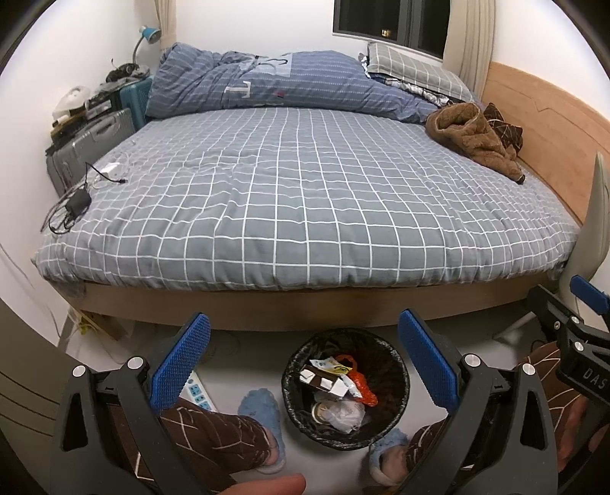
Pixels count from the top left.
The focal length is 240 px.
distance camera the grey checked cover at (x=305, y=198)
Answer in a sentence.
Measured from the camera, the grey checked cover at (x=305, y=198) is 41.8 centimeters away.
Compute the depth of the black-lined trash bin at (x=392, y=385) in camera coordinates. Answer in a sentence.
From where the picture was taken, the black-lined trash bin at (x=392, y=385) is about 46.8 centimeters away.
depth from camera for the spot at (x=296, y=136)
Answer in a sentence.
Measured from the camera, the spot at (x=296, y=136) is 66.2 centimeters away.
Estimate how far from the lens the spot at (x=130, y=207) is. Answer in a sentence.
The spot at (x=130, y=207) lies at roughly 36.6 centimeters from the camera.
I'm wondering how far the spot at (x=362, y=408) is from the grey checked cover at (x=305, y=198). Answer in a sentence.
Measured point to point, the grey checked cover at (x=305, y=198) and the spot at (x=362, y=408) are 55.4 centimeters apart.
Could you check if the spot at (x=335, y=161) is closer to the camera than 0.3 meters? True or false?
False
